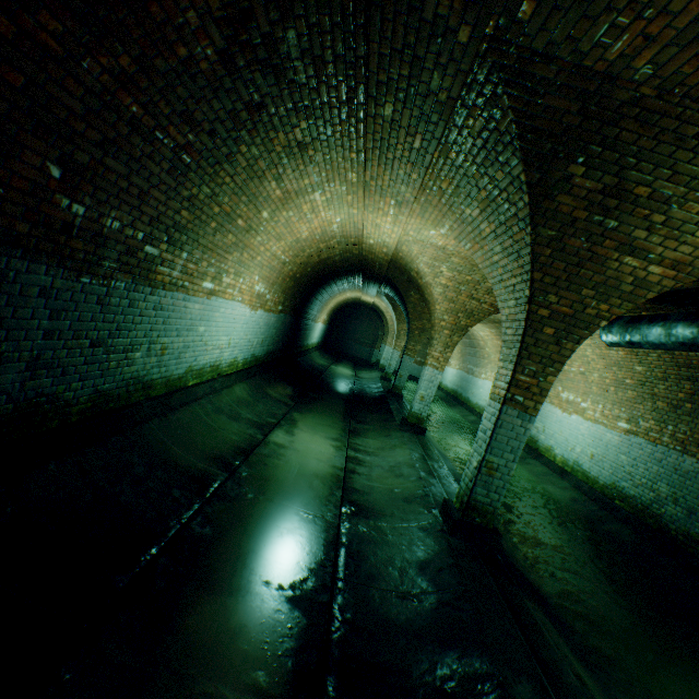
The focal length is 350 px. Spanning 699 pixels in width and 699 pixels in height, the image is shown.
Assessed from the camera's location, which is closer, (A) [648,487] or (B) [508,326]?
(B) [508,326]

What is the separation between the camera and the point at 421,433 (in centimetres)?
945

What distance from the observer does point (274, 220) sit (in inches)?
244

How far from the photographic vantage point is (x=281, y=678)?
2553 millimetres

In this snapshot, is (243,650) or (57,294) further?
(57,294)

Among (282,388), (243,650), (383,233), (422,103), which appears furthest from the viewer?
(282,388)

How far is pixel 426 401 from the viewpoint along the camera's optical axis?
9.51 meters

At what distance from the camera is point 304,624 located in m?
3.07

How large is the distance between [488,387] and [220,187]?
16.3 metres

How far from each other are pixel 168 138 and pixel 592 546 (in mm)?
9261

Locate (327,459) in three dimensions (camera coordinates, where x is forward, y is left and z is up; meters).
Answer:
(6.91, 0.44, -2.17)

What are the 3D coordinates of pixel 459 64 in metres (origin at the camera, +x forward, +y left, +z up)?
(2.66, -0.83, 2.16)

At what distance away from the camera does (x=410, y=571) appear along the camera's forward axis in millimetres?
3875

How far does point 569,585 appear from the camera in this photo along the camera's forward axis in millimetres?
5234

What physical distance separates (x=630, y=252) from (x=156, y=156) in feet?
15.8

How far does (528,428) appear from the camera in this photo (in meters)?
4.46

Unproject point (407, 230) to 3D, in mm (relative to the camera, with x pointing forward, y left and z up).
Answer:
(7141, -1194, 2421)

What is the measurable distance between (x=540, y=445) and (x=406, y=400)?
6393 millimetres

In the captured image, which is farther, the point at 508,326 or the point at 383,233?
the point at 383,233

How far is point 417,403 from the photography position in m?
9.52

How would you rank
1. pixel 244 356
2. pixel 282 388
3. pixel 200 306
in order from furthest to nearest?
1. pixel 282 388
2. pixel 244 356
3. pixel 200 306

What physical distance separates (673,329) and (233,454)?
272 inches

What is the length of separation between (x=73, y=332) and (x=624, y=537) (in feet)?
33.0
